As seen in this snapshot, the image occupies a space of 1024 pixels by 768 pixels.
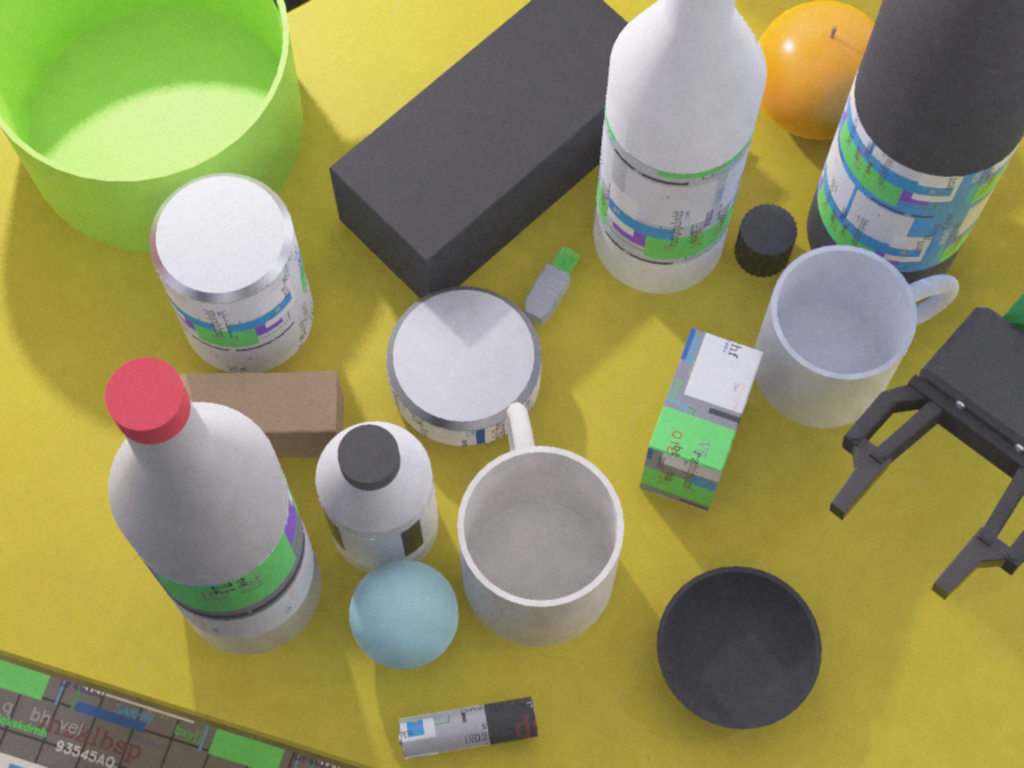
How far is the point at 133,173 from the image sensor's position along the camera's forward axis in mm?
1054

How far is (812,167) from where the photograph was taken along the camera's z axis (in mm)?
1060

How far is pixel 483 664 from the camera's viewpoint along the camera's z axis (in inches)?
37.68

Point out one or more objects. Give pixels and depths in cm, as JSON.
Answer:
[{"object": "plug", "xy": [550, 286], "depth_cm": 101.7}, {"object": "battery", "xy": [467, 727], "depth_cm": 92.5}]

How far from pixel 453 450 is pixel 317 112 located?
0.228 m

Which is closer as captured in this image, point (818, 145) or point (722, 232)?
point (722, 232)

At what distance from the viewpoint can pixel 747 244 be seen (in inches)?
39.72

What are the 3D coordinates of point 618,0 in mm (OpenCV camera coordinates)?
(65, -234, 1100)

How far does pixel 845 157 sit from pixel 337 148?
30.6 cm

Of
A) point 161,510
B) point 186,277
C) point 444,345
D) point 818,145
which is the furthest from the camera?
point 818,145

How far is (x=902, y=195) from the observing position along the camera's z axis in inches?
35.90

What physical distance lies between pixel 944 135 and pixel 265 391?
37.5 centimetres

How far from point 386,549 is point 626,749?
0.164m

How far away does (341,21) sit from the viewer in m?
1.095

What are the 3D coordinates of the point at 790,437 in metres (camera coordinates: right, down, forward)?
(0.155, 0.030, 1.001)

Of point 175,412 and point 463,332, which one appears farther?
point 463,332

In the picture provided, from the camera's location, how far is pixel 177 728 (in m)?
1.589

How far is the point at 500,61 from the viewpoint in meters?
1.008
